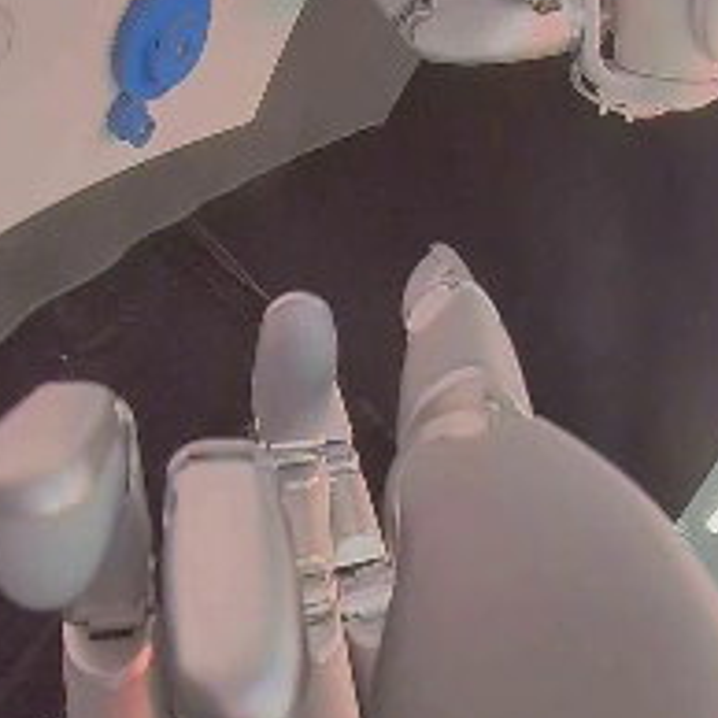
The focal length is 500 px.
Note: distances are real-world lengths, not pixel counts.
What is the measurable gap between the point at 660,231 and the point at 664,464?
0.501 meters

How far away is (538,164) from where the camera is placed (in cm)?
103.4

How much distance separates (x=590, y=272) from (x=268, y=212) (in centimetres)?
71.3

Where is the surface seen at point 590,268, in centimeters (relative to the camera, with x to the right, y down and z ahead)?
(52.6, -18.3, 107.3)

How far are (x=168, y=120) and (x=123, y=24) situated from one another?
0.315 feet

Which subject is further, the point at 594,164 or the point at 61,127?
the point at 594,164

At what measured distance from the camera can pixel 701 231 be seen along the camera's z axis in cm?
101.5

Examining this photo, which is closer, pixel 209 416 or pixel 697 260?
pixel 209 416

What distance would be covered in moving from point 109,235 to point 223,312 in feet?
1.706

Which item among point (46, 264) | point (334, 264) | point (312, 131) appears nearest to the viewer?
point (46, 264)

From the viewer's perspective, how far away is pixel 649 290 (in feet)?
3.487

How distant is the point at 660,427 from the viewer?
3.696ft

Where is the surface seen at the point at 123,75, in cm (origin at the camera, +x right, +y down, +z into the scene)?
(-12.2, -11.7, 23.5)

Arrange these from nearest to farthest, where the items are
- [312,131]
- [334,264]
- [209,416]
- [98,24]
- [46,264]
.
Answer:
[98,24]
[46,264]
[312,131]
[209,416]
[334,264]

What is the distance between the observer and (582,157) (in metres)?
1.019

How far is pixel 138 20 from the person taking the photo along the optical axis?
0.219m

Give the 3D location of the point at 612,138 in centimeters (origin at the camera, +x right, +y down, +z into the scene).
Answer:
(54.6, -41.9, 100.0)

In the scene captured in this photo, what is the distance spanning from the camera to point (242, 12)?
307 mm

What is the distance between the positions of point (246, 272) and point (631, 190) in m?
0.841

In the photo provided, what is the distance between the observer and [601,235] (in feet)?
3.452

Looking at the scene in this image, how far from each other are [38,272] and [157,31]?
13.4cm

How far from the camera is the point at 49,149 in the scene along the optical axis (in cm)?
23.0

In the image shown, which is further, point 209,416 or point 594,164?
point 594,164
